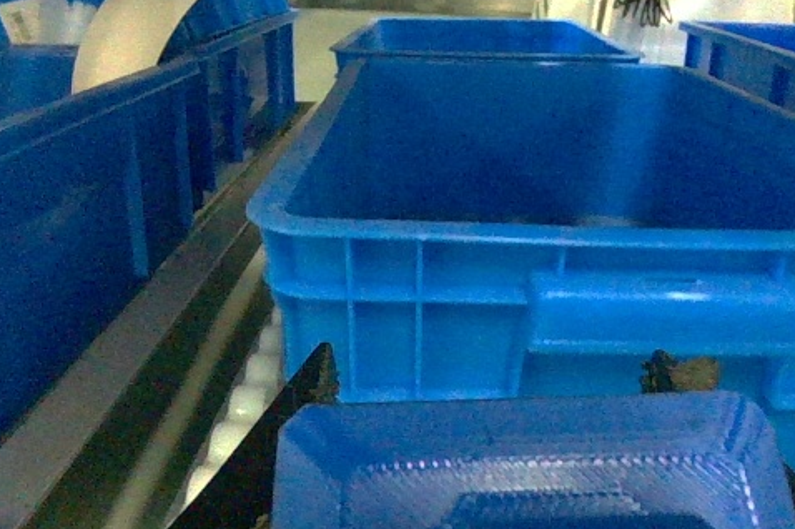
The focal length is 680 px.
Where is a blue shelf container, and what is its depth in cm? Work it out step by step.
Pixel: (646, 504)
Opposite edges: (275, 501), (790, 501)
Size in the image = 790 - 275 = 515 px
Physical size ≈ 4.6 cm
Depth = focal length * physical size / size in the image = 680 * 4.6 / 515 = 6.1 cm
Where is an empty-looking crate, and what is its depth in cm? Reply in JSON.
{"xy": [742, 263], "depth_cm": 24.8}
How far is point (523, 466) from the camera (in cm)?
6.1
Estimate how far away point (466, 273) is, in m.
0.248
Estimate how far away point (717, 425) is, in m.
0.064
